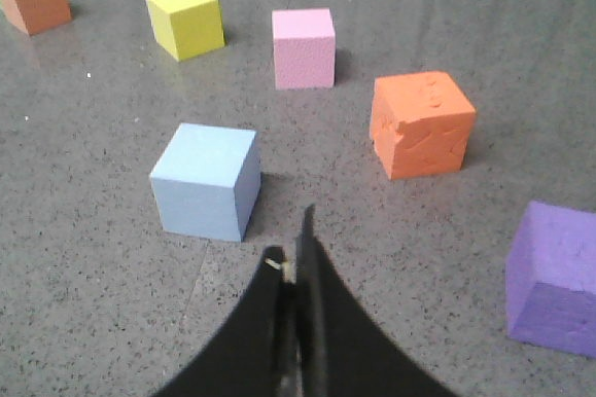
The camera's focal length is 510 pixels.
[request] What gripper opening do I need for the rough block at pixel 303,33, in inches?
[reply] 2.3 inches
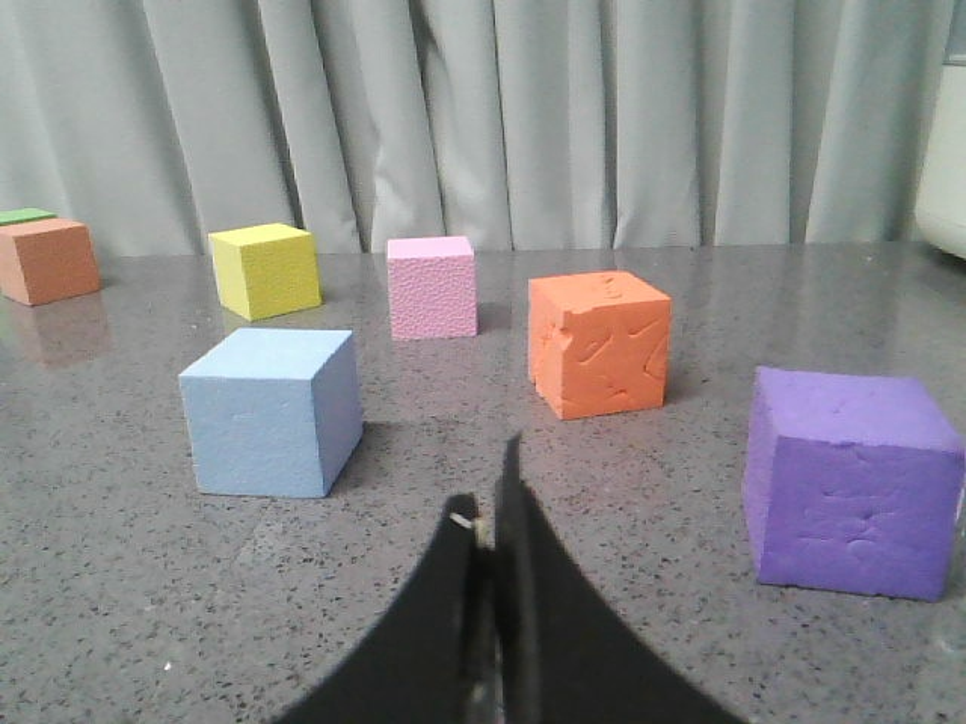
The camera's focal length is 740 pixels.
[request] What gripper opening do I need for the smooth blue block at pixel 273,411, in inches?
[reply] 3.3 inches
